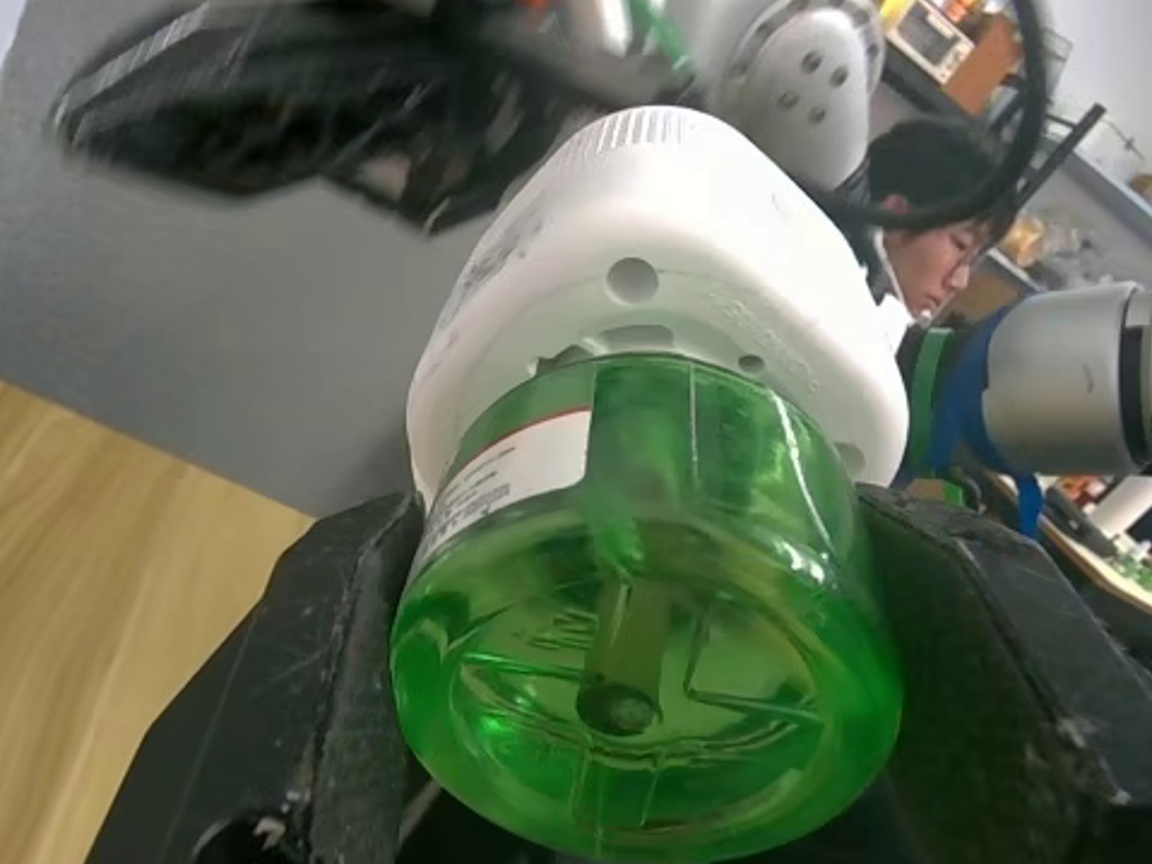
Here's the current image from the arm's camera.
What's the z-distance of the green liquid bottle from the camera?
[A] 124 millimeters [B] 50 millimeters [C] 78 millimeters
[C] 78 millimeters
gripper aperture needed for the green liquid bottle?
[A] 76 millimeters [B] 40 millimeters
[B] 40 millimeters
